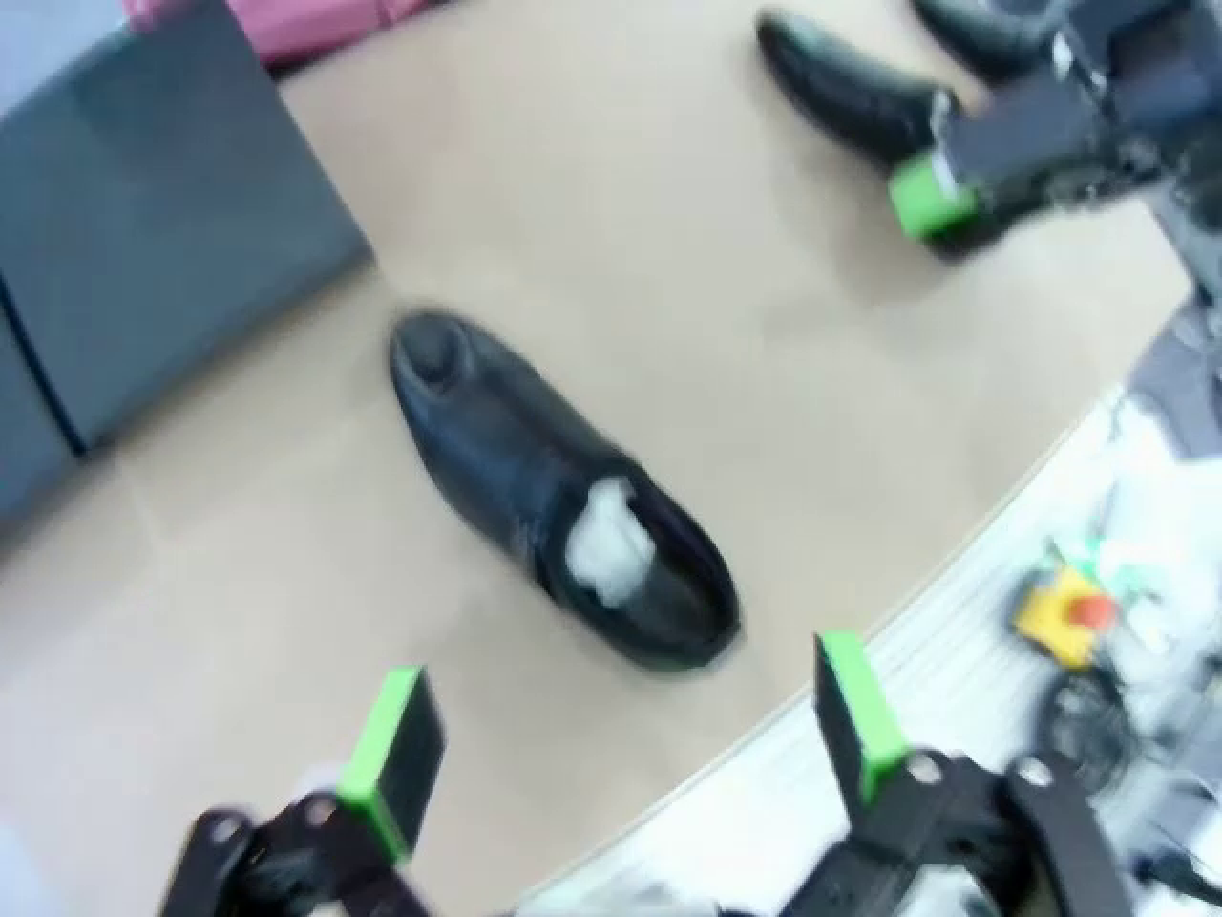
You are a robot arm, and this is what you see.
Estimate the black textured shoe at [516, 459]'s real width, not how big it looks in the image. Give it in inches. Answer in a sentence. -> To fit around the black textured shoe at [516, 459], the fingers should spread 3.1 in.
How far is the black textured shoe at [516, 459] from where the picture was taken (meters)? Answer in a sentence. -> From the lens, the black textured shoe at [516, 459] is about 0.359 m away.
